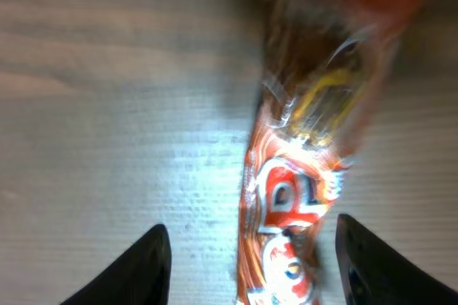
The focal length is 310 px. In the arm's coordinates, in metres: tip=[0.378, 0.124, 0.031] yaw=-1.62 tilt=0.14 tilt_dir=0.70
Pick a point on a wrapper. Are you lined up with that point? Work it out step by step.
Wrapper: at (343, 5)
Where the gripper would land: (250, 196)
Error right in the image: about 0.029 m
Error up in the image: about 0.070 m
Image right, in the arm's axes = (cos(yaw), sin(yaw)) = (cos(-1.62), sin(-1.62)) = (-0.049, -0.999)
Image up, in the arm's axes = (-sin(yaw), cos(yaw)) = (0.999, -0.049)
Move = error right * image right + error up * image up = 0.029 * (-0.049, -0.999) + 0.070 * (0.999, -0.049) = (0.069, -0.032) m
New position = tip + move = (0.378, 0.124) + (0.069, -0.032) = (0.447, 0.092) m
Distance to move = sqrt(0.069^2 + (-0.032)^2) = 0.076 m
Lined up (within 0.02 m)? 0.076 >= 0.02, so no
